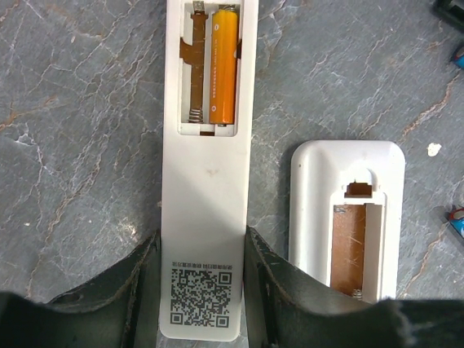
What lateral correction lines the TCP up with the small orange cylinder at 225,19? Give it in inches. Answer: 0.4 right
From the fingertips, how far forward (along the gripper axis) is the small orange cylinder? Give it in inches. Just the number. Answer: 1.9
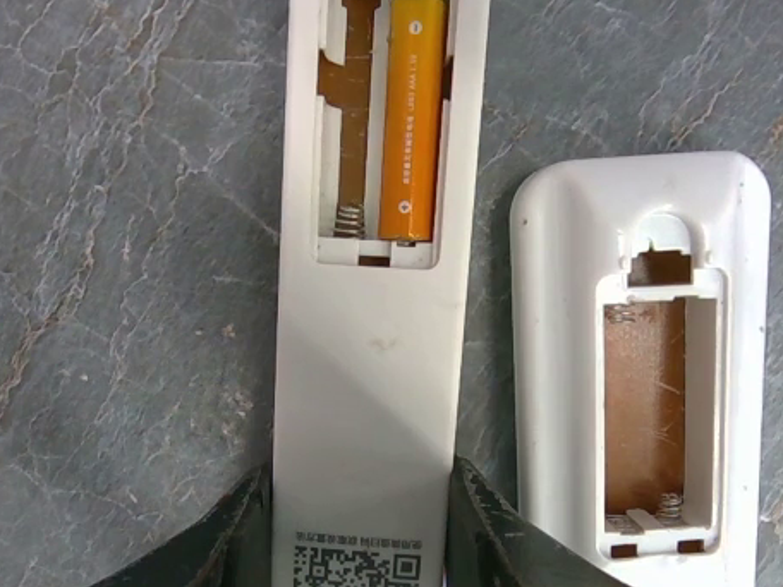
What lateral correction lines the TCP up with the small orange cylinder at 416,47? Give it in inches. Answer: 0.4 right
From the fingertips, how far forward (along the gripper axis) is the small orange cylinder? Give it in inches. Just the number. Answer: 1.7
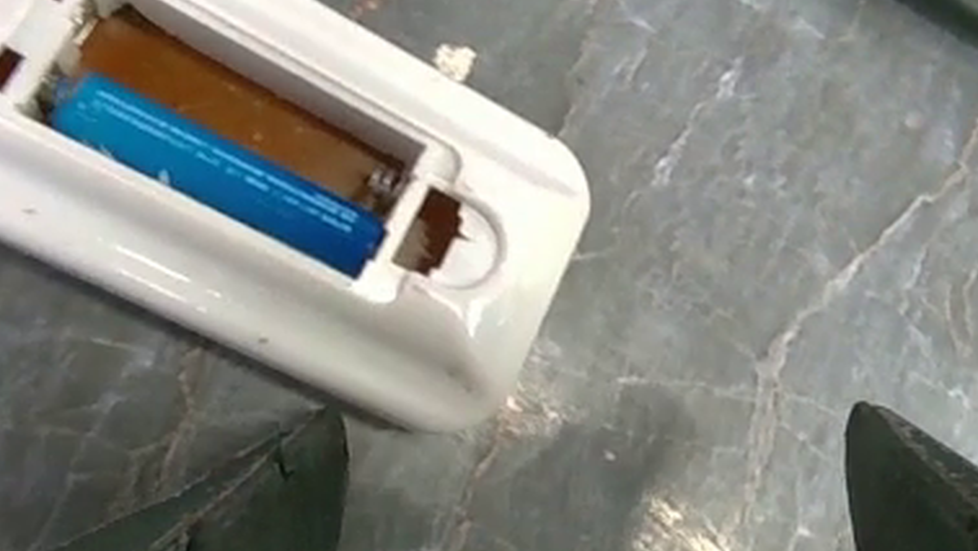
What lateral correction lines the TCP up with the blue battery at 99,112? Give it in inches. Answer: 2.4 left
From the fingertips, how far forward (along the gripper axis) is the blue battery at 99,112? Give it in inches. Just the number. Answer: 0.8
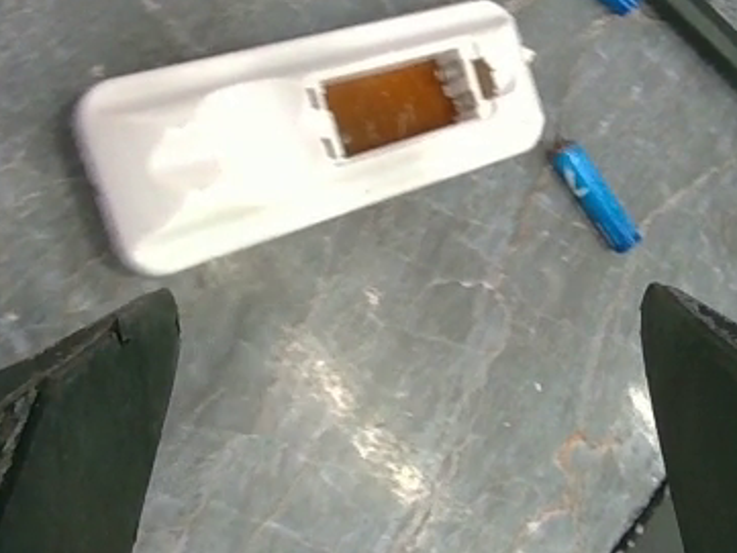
What lateral correction lines the TCP up with the blue battery at 572,164? Give it in inches. Answer: 2.1 right
From the fingertips, how far forward (along the gripper axis) is the blue battery at 572,164? Give it in inches. Just the number. Answer: 4.0
